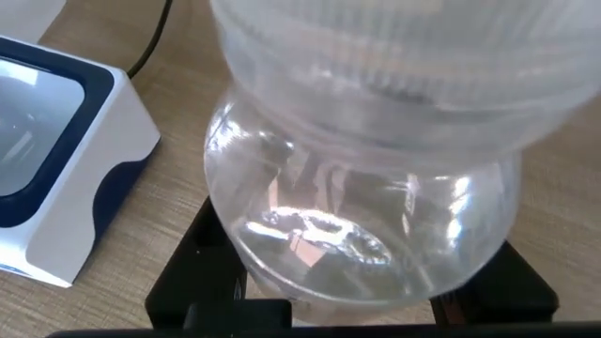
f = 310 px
From where the picture was taken, the spot at pixel x=6, y=212 is about 0.139 m away.
The spot at pixel x=558, y=145 sits 0.256 m from the camera.
The spot at pixel x=98, y=226 appears at a camera distance of 0.180 m.
